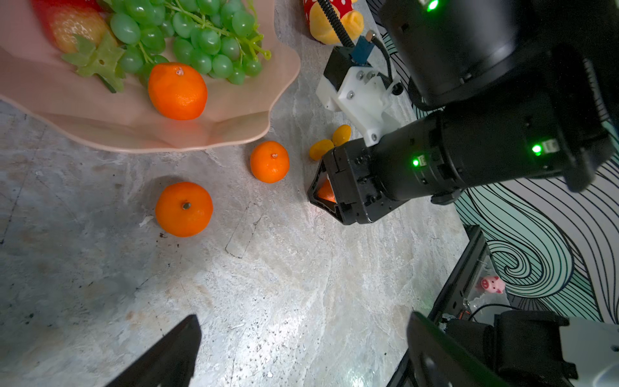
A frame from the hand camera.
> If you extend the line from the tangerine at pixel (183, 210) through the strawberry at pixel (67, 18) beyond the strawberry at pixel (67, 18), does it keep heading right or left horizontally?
left
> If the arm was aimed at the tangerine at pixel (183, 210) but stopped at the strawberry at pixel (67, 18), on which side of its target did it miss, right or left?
left
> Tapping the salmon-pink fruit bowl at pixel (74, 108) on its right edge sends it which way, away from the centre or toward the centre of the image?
away from the centre
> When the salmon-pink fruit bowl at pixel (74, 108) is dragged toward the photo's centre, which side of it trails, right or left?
left
